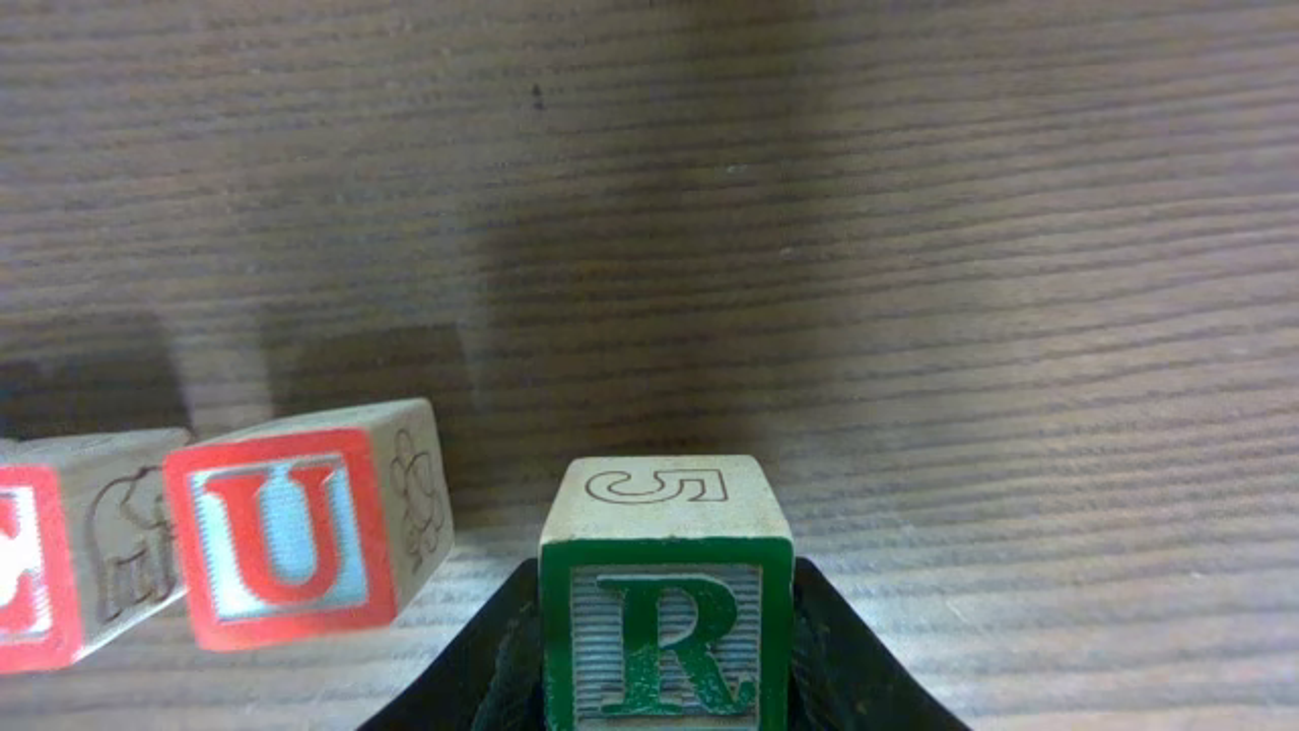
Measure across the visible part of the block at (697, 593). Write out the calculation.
Physical size ≈ 2.9 cm
Edge pixels: (540, 593), (790, 593)
Apparent size = 790 - 540 = 250 px
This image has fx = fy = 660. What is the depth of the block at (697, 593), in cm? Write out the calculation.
Depth = focal length · physical size / apparent size = 660 · 2.9 / 250 = 7.7 cm
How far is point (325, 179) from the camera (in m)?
0.119
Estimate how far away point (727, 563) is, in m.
0.075
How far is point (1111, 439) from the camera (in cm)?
12.7
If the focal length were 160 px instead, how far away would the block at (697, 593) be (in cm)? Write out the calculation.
Depth = focal length · physical size / apparent size = 160 · 2.9 / 250 = 1.9 cm
